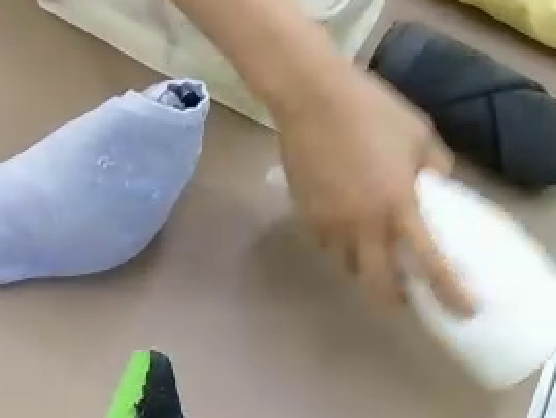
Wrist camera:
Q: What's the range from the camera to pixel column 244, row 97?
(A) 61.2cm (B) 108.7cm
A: A
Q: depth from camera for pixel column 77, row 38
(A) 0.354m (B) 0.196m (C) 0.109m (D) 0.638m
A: D
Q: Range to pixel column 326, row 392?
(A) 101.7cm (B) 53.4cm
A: B
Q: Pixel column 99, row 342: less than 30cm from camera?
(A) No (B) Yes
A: A
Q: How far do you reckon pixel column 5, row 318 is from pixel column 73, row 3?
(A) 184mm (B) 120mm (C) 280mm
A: C
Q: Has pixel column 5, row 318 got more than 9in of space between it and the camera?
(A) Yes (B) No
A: A
